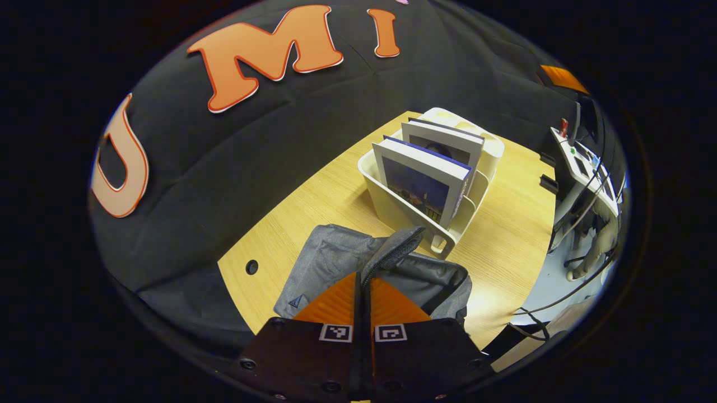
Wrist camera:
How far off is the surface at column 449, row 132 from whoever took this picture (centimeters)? 27 centimeters.
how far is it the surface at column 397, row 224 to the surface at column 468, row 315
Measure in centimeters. 31 centimeters.
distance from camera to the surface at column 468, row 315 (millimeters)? 266 millimeters.
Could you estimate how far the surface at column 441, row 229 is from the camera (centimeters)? 27 centimeters.
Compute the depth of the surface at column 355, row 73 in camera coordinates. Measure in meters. 0.43 meters.
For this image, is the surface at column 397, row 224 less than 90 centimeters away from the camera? Yep.
